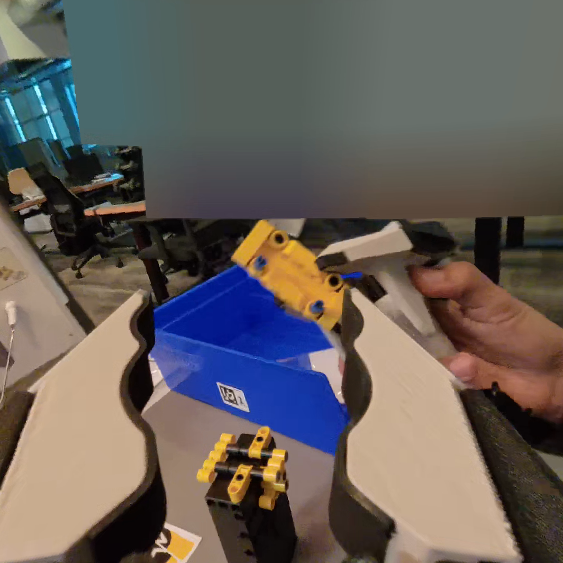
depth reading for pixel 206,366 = 44.1 cm
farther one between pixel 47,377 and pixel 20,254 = pixel 20,254
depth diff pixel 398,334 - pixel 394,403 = 2.4 cm
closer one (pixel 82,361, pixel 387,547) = pixel 387,547
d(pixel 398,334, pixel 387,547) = 5.7 cm
